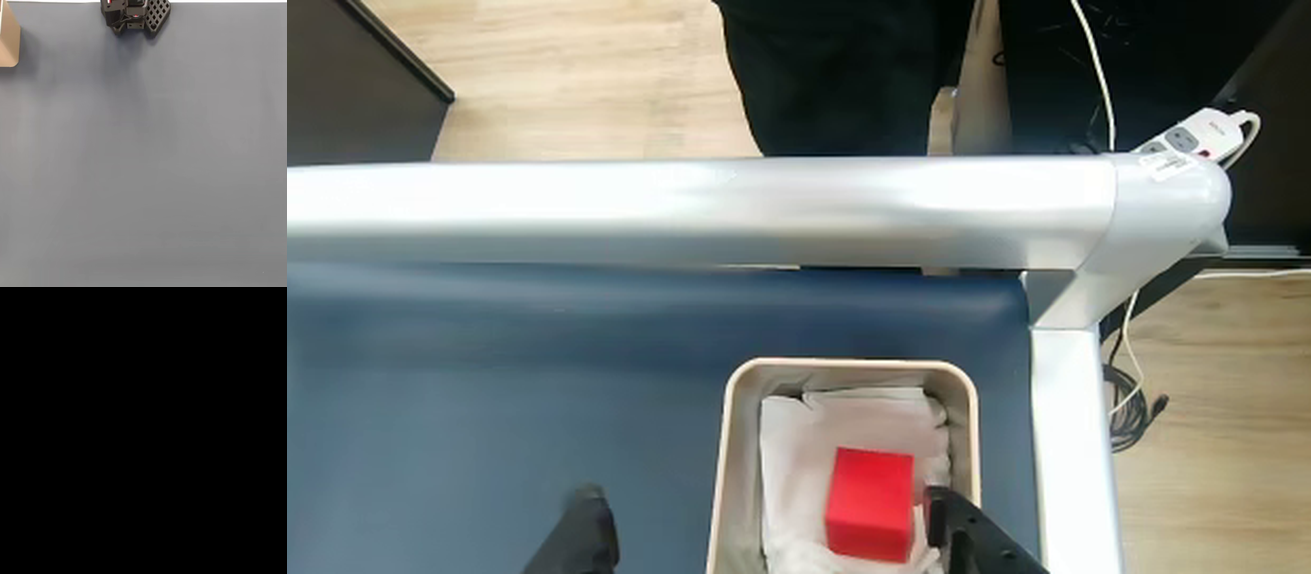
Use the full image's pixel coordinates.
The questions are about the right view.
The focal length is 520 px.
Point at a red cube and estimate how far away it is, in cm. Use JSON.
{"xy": [872, 501], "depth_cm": 16.2}
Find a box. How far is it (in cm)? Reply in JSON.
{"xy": [730, 509], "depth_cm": 15.9}
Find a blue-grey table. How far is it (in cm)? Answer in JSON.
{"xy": [383, 469], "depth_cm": 24.4}
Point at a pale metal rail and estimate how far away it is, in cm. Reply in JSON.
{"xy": [638, 213], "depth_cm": 16.4}
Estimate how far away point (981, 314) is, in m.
0.24
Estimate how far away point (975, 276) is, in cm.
24.8
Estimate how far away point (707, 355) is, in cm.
24.7
